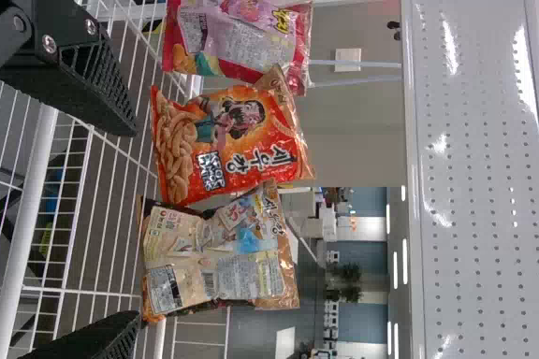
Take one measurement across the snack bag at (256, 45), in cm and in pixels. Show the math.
Actual size ≈ 21.3 cm
Endpoints: (165, 38), (308, 49)
Apparent size = √((308 - 165)² + (49 - 38)²) = 143 px
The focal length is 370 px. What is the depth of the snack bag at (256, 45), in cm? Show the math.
Depth = focal length · actual size / apparent size = 370 · 21.3 / 143 = 55.1 cm
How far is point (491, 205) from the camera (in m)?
0.485
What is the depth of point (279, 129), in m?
0.514
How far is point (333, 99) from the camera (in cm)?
169.6
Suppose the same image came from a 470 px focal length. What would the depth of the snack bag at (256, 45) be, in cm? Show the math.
Depth = focal length · actual size / apparent size = 470 · 21.3 / 143 = 70.0 cm
